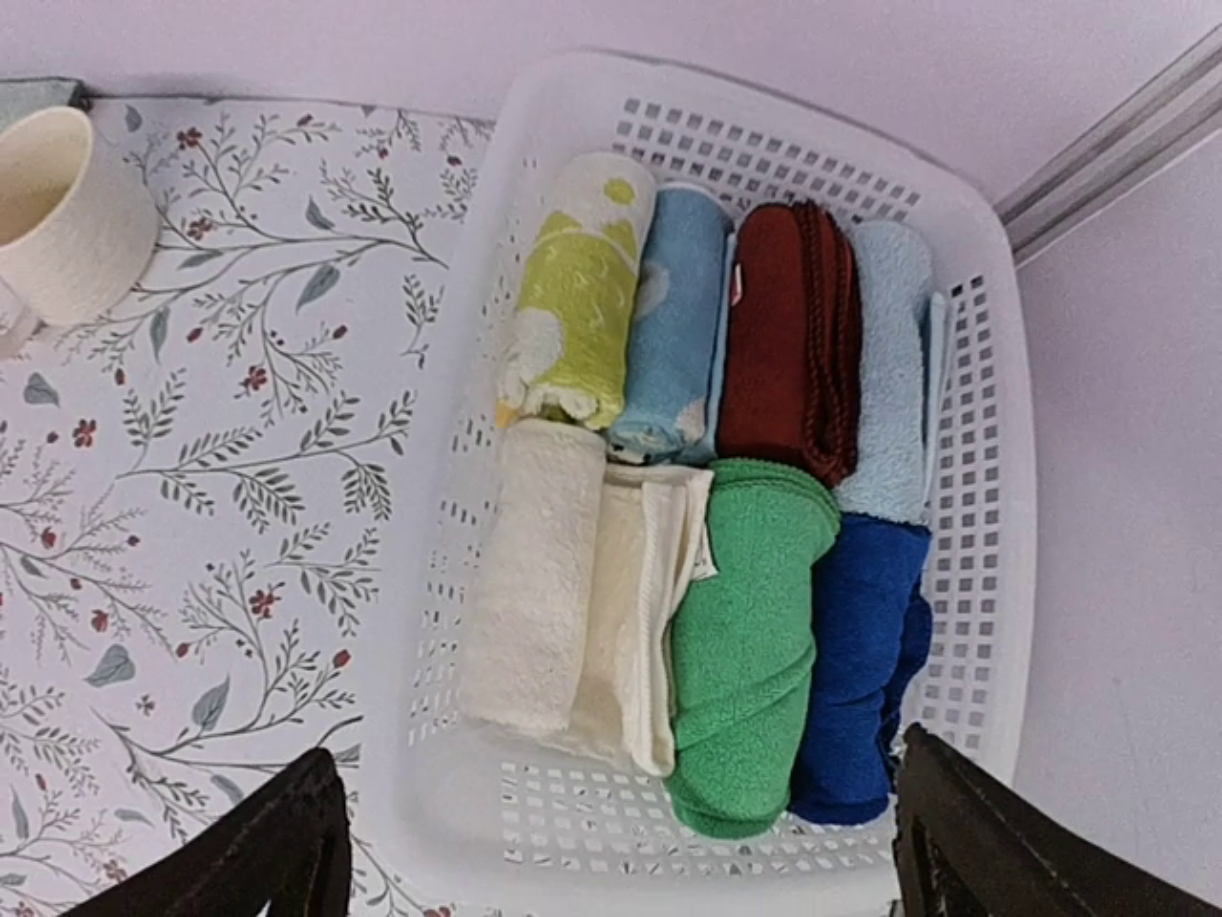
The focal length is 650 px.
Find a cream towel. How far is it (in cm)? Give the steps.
Pixel: (524, 635)
Edge pixels: (511, 727), (554, 425)
Apparent size = sqrt((554 - 511)^2 + (727 - 425)^2) = 305 px
Real size: about 12.3 cm
Distance = focal length * real size / apparent size = 650 * 12.3 / 305 = 26.2 cm
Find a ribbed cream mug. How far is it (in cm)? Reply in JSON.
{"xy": [79, 214], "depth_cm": 22.4}
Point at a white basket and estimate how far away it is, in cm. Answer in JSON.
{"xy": [503, 822], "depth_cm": 21.4}
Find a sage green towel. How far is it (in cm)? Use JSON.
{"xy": [739, 639], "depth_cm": 24.4}
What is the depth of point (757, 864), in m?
0.21
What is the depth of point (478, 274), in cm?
22.5
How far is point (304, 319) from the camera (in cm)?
31.0
